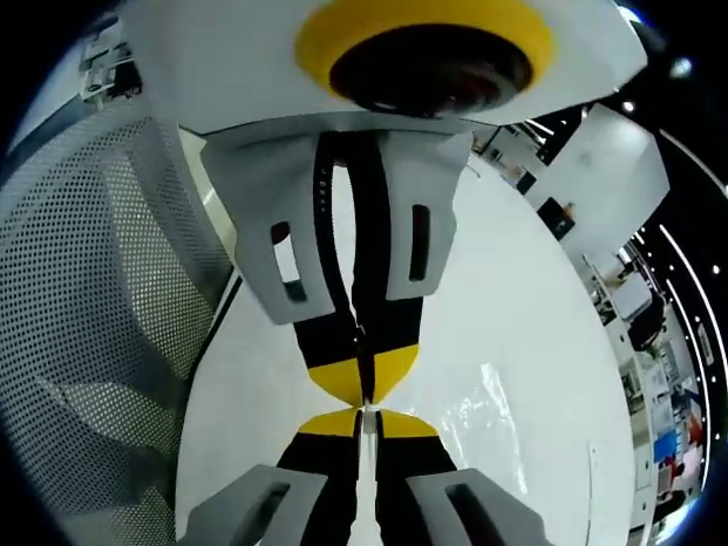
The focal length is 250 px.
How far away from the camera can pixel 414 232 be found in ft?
0.28

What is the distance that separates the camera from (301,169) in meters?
0.07

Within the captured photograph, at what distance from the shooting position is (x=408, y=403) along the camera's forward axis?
0.591 feet

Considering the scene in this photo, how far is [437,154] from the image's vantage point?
6.8 cm

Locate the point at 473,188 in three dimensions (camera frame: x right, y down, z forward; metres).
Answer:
(0.345, -0.275, 0.699)

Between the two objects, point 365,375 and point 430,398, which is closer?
point 365,375

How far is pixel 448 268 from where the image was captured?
0.33 m

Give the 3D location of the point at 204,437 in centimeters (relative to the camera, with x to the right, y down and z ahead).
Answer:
(-10.2, 10.2, 10.5)

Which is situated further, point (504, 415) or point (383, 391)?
point (504, 415)

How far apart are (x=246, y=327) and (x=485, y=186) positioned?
92.9cm

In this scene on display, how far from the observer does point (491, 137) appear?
419.1cm

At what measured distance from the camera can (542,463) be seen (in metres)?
0.17

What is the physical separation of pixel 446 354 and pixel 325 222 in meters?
0.20

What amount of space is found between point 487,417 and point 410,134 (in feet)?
0.84

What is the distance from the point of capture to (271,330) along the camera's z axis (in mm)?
175

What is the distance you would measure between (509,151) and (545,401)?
5231mm

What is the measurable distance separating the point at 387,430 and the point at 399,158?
0.10 meters

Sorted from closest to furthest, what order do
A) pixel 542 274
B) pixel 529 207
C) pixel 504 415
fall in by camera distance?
pixel 504 415 < pixel 542 274 < pixel 529 207

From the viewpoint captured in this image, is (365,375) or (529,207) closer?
(365,375)

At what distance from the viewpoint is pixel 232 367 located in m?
0.14

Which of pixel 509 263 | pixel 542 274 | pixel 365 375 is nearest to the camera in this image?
pixel 365 375

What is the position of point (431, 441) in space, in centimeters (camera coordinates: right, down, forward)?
(2.6, 6.4, 7.5)

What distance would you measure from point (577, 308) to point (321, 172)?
2.713 ft
